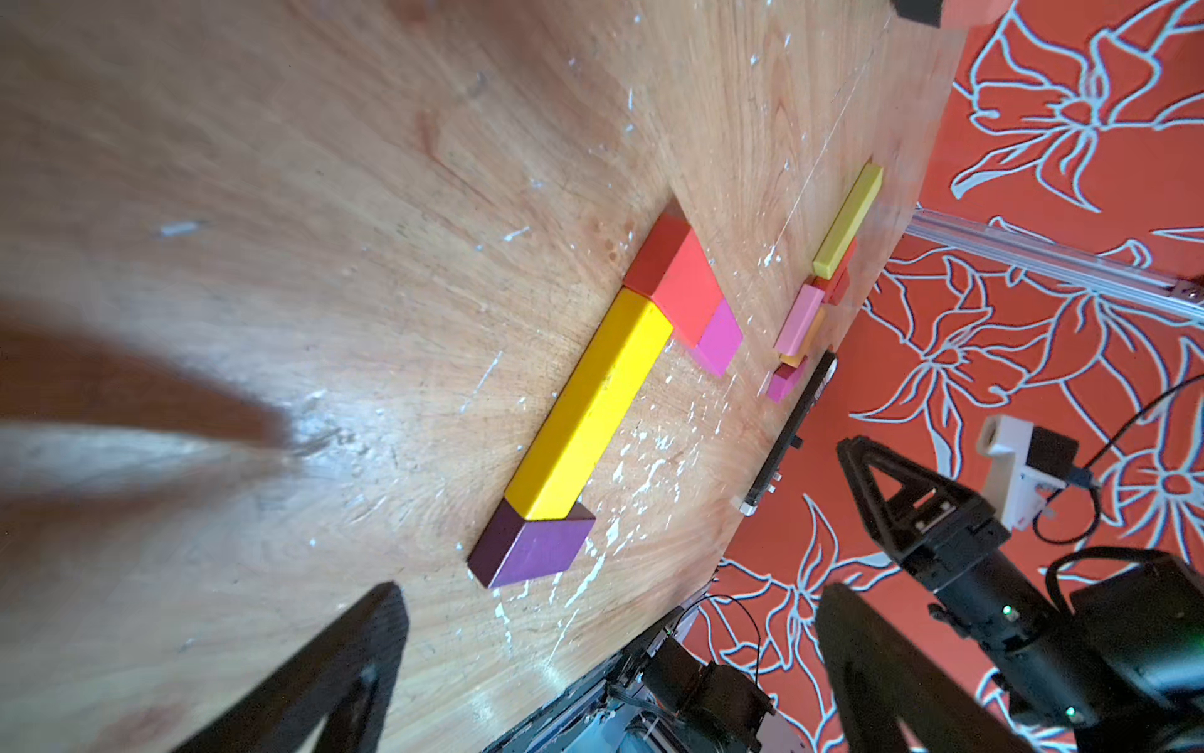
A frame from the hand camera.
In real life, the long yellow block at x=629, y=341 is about 8.9 centimeters long.
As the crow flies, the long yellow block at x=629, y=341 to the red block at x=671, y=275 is 2.8 centimeters.
